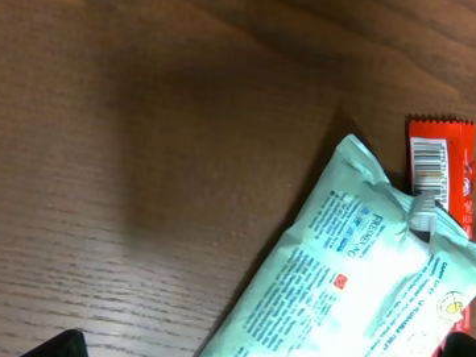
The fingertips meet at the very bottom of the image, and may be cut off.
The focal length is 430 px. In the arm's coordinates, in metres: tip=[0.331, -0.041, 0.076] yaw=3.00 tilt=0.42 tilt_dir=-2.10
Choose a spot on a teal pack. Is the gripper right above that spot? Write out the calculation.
Teal pack: pixel (346, 311)
Going straight down, the gripper lands at: (224, 271)
Offset right in the picture ≈ 0.045 m
Offset up in the picture ≈ -0.012 m
Picture right, in the arm's axes = (cos(yaw), sin(yaw)) = (cos(3.00), sin(3.00)) = (-0.990, 0.141)
Picture up, in the arm's axes = (-sin(yaw), cos(yaw)) = (-0.141, -0.990)
Move = offset right × picture right + offset up × picture up = 0.045 × (-0.990, 0.141) + (-0.012) × (-0.141, -0.990) = (-0.043, 0.018) m
New position = tip + move = (0.331, -0.041) + (-0.043, 0.018) = (0.288, -0.023) m
Length of the move = √((-0.043)² + 0.018²) = 0.047 m
Lined up (within 0.02 m)? 0.047 ≥ 0.02, so no
